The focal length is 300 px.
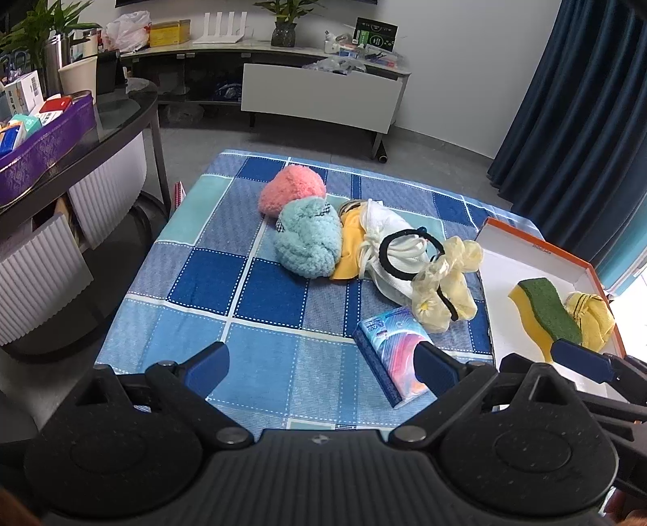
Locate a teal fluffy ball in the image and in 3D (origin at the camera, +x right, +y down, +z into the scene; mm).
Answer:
(309, 241), at (-11, -30, 254)

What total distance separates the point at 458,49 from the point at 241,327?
1638 mm

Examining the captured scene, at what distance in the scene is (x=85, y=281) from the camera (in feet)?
1.252

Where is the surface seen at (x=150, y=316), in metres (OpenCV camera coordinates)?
(-0.148, 0.034, 0.229)

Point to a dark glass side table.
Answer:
(120, 116)

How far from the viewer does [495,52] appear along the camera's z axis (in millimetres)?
1037

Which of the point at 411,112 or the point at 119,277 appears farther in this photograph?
the point at 411,112

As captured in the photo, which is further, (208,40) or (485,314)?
(208,40)

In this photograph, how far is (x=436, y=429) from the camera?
6.1 centimetres

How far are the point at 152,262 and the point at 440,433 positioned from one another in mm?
289

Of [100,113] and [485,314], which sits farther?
[100,113]

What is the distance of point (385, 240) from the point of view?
0.271 metres

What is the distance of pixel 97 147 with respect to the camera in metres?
0.307

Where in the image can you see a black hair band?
(398, 253)

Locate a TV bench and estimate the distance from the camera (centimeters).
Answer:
(320, 93), 99.0 centimeters

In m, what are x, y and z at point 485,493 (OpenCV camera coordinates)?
(0.030, 0.040, 0.039)

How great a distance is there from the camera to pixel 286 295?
0.271 m

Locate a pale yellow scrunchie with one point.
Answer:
(449, 289)

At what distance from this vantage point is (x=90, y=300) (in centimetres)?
50.6

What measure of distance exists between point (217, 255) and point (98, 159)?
0.862 feet

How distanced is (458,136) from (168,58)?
1.581 m

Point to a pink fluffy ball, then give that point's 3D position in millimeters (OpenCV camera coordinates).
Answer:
[292,193], at (-29, -81, 286)

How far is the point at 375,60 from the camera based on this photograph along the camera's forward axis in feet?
3.348
